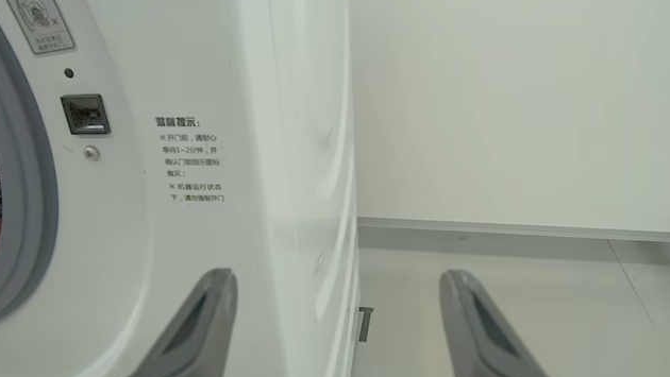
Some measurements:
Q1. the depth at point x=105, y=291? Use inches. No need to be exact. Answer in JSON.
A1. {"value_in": 12}

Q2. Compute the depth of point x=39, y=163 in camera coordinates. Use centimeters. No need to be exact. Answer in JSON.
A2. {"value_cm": 27}

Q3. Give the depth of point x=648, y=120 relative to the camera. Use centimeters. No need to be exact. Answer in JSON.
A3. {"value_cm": 76}

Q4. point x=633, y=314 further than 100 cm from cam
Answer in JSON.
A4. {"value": false}

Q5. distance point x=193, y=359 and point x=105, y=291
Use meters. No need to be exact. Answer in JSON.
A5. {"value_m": 0.26}

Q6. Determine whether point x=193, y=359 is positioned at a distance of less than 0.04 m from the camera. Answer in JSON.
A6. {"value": false}

